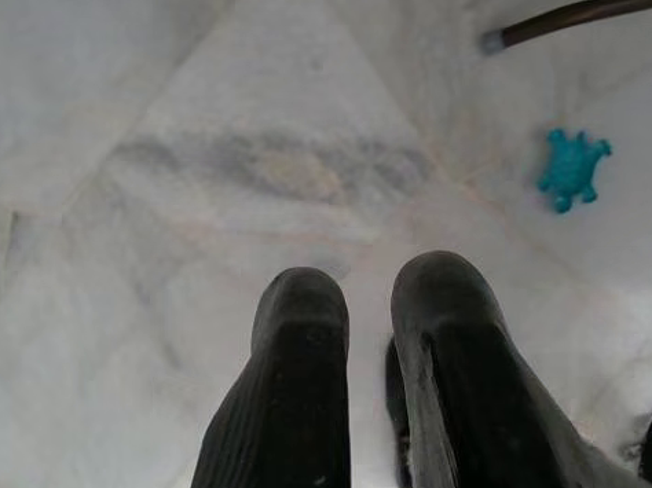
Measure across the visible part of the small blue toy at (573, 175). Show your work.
True span ≈ 8.8 cm
Endpoints: (567, 211), (581, 132)
Apparent span = sqrt((581 - 567)^2 + (211 - 132)^2) = 80 px
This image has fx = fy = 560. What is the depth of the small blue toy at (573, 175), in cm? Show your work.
Distance from the camera = focal length * true span / apparent span = 560 * 8.8 / 80 = 61.6 cm
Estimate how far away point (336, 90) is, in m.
0.657
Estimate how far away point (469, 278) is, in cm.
9.9
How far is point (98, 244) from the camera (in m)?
0.677
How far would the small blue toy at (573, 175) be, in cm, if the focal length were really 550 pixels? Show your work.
Distance from the camera = focal length * true span / apparent span = 550 * 8.8 / 80 = 60.5 cm
